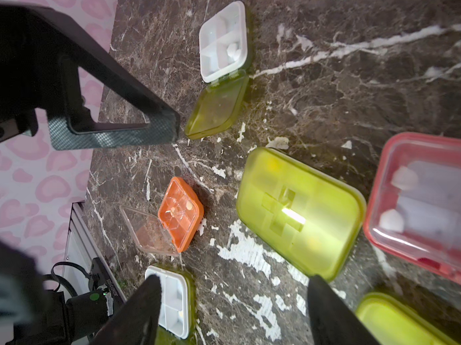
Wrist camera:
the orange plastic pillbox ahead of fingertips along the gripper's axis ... 162 millimeters
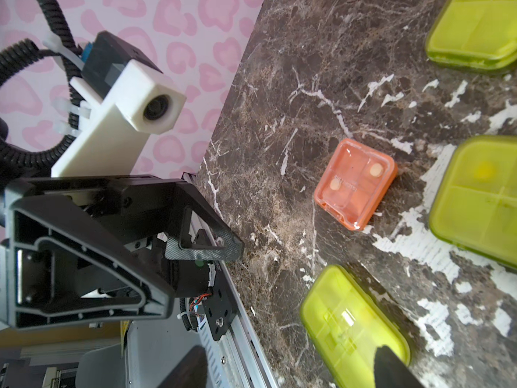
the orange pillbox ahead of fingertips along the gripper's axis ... 160 millimeters
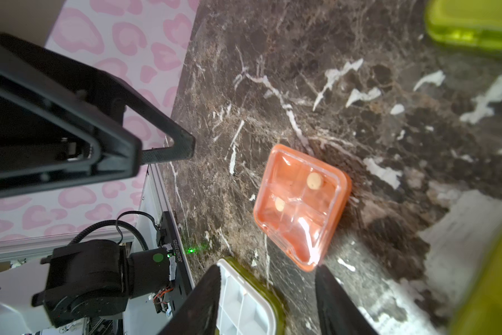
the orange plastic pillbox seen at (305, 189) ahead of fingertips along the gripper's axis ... 52 millimeters
